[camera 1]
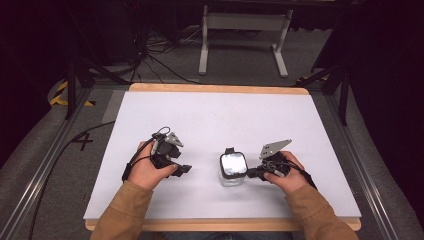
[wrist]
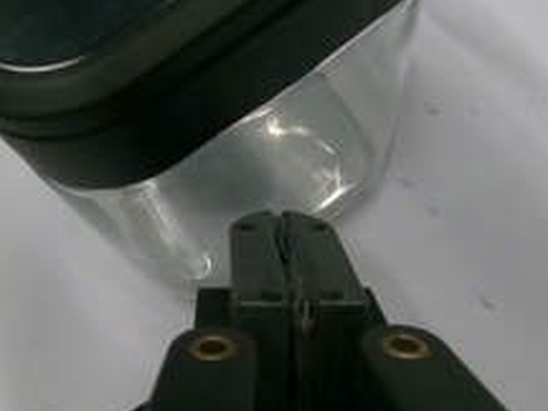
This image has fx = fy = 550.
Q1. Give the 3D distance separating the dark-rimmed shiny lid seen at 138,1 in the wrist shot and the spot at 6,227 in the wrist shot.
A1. 10.8 cm.

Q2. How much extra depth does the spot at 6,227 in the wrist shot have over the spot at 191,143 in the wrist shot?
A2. 7.1 cm.

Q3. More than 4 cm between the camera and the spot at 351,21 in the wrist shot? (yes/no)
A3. Yes.

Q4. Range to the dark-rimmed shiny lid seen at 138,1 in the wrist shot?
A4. 6.5 cm.

